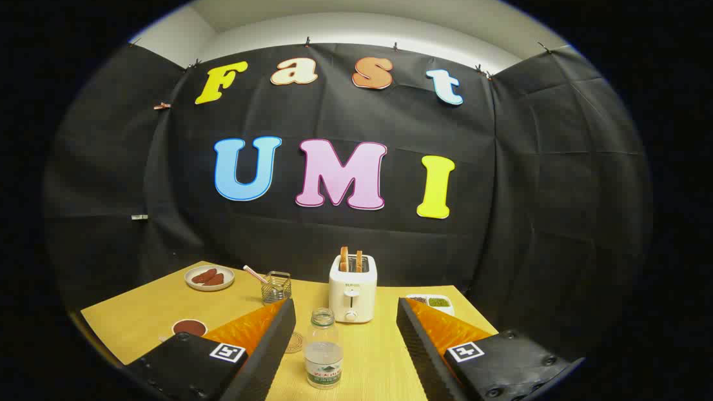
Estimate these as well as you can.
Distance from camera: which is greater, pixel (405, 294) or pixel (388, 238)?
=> Pixel (388, 238).
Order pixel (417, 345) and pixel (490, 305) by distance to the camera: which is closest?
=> Pixel (417, 345).
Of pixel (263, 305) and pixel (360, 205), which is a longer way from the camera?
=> Pixel (360, 205).
